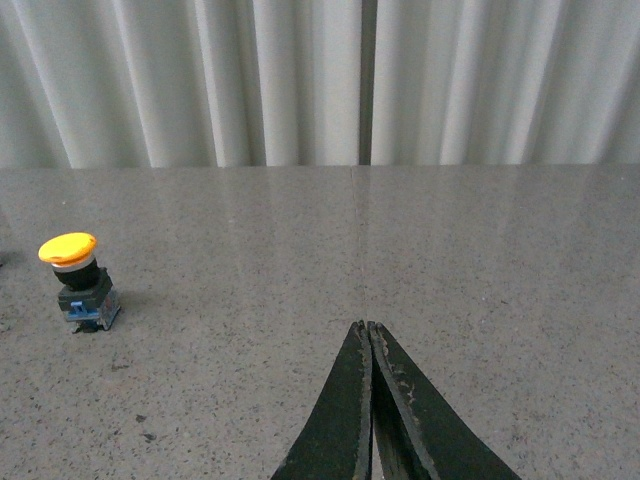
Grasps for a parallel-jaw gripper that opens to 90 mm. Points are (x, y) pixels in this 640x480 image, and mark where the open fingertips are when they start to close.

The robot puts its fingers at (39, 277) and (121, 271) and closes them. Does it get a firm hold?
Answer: Yes

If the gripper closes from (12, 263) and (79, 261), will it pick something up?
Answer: No

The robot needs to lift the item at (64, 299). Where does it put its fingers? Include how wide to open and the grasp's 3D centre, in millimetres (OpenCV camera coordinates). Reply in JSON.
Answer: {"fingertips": [[36, 289], [118, 262]], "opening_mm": 60, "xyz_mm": [-193, 24, 316]}

